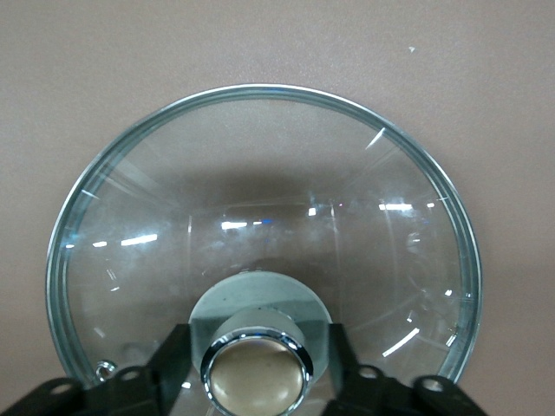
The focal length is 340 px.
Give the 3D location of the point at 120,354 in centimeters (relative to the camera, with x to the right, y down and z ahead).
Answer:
(-9.6, 8.6, 20.1)

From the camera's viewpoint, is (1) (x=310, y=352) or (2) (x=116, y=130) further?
(2) (x=116, y=130)

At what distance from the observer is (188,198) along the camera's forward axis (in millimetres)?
185

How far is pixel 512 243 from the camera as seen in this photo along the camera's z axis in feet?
0.63

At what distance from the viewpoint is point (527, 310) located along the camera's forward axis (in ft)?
0.65

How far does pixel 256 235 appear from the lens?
0.621 feet

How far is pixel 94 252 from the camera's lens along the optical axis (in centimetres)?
19.1

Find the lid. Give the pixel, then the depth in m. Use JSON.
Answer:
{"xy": [260, 217], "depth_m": 0.187}

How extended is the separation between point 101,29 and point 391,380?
0.677 feet

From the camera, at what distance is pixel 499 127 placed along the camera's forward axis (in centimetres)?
17.9

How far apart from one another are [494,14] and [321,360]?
0.19 metres

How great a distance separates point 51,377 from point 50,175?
12.5 centimetres

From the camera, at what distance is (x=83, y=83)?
17.4 centimetres

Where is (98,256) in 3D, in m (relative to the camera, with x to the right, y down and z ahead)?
(-0.104, 0.026, 0.191)

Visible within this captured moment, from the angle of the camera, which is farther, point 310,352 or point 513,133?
point 513,133

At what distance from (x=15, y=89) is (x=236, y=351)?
17.6cm

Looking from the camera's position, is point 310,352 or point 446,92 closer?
point 310,352

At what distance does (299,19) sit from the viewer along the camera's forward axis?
169 millimetres
